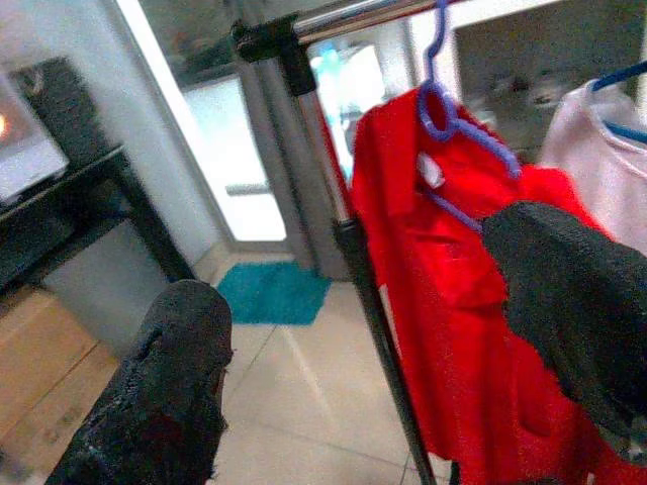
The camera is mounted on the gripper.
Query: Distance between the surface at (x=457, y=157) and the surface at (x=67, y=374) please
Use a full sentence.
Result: A straight line from the surface at (x=457, y=157) to the surface at (x=67, y=374) would be 127.0 cm long.
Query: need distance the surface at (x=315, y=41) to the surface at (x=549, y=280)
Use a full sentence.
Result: Between the surface at (x=315, y=41) and the surface at (x=549, y=280), the distance is 28.2 cm.
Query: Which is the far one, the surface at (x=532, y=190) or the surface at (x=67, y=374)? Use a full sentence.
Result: Of the pair the surface at (x=532, y=190) and the surface at (x=67, y=374), the one farther out is the surface at (x=67, y=374).
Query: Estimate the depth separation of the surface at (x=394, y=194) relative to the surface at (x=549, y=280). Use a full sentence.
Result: The difference in camera distance, the surface at (x=394, y=194) minus the surface at (x=549, y=280), is 27.1 cm.
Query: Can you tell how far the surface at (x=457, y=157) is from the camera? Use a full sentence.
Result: The distance from the camera to the surface at (x=457, y=157) comes out to 31.9 cm.
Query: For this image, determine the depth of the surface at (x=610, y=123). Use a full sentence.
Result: The distance from the camera to the surface at (x=610, y=123) comes out to 32.6 cm.
